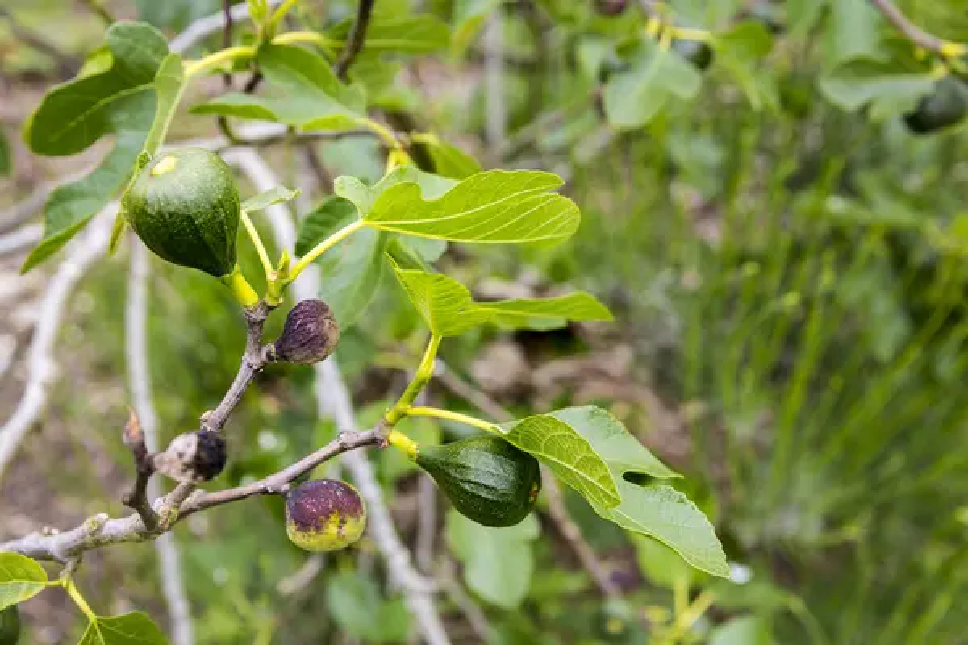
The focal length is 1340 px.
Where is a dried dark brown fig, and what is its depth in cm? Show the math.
Location: (192, 457)
Edge pixels: (155, 466), (225, 449)
Size in pixels = sqrt((225 - 155)^2 + (466 - 449)^2) = 72 px
True size: about 2.1 cm
Depth = focal length * true size / size in pixels = 1340 * 2.1 / 72 = 39.1 cm
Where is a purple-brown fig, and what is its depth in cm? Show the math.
Location: (325, 515)
Edge pixels: (286, 518), (365, 513)
Size in pixels = sqrt((365 - 286)^2 + (518 - 513)^2) = 79 px
True size: about 2.6 cm
Depth = focal length * true size / size in pixels = 1340 * 2.6 / 79 = 44.1 cm
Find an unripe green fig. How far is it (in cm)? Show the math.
Location: (187, 210)
Edge pixels: (155, 158), (226, 274)
Size in pixels = sqrt((226 - 155)^2 + (274 - 158)^2) = 136 px
True size: about 4.2 cm
Depth = focal length * true size / size in pixels = 1340 * 4.2 / 136 = 41.4 cm
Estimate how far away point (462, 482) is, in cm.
45.4
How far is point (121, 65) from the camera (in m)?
0.558
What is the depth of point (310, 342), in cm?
43.1
